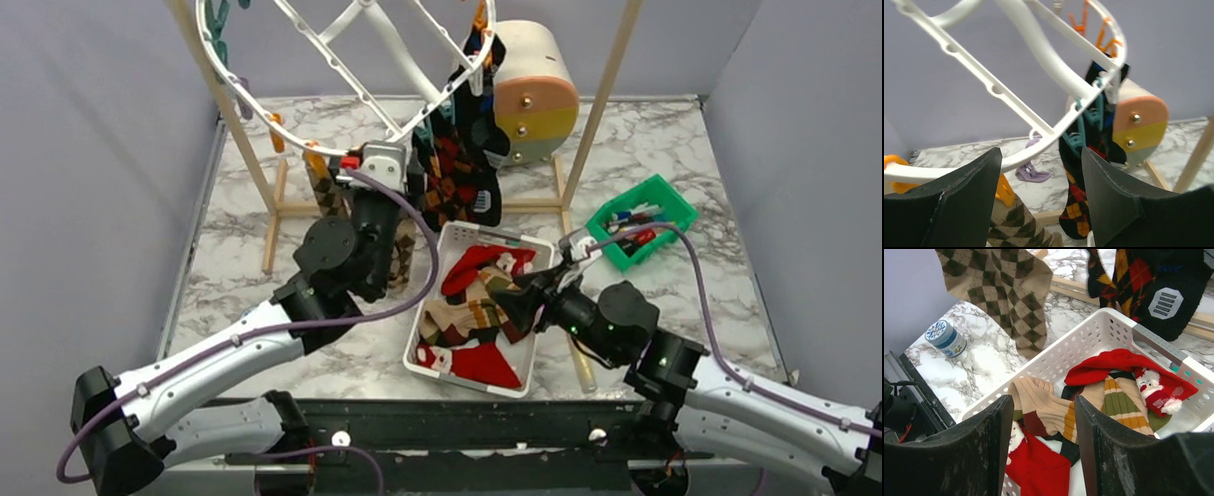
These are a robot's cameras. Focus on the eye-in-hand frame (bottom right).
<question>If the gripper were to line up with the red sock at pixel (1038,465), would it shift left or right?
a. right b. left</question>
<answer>b</answer>
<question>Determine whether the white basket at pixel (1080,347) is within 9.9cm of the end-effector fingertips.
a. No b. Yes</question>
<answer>a</answer>
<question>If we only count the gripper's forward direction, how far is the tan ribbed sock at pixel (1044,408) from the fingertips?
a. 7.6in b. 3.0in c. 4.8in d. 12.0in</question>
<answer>b</answer>
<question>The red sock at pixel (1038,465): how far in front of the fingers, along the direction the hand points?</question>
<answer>0.2in</answer>
